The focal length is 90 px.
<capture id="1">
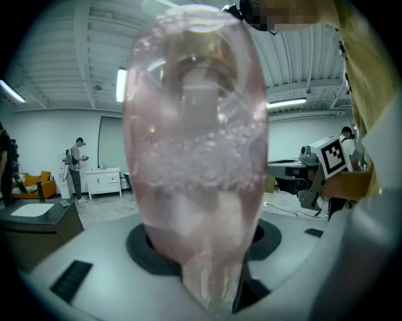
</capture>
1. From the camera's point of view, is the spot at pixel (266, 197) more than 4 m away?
No
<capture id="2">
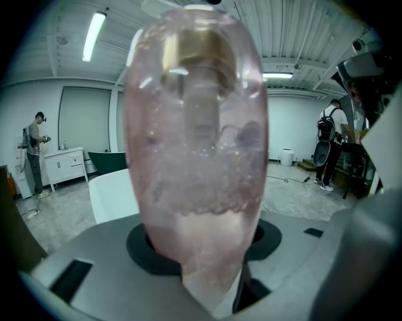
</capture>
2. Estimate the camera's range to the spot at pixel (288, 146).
2.77 m
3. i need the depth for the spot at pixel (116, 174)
0.46 m
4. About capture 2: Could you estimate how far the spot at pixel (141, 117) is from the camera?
0.08 m
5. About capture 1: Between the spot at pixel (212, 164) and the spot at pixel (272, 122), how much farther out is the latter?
3.02 m
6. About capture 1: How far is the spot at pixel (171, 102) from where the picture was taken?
0.08 m
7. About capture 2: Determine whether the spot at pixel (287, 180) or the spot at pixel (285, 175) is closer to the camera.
The spot at pixel (287, 180)
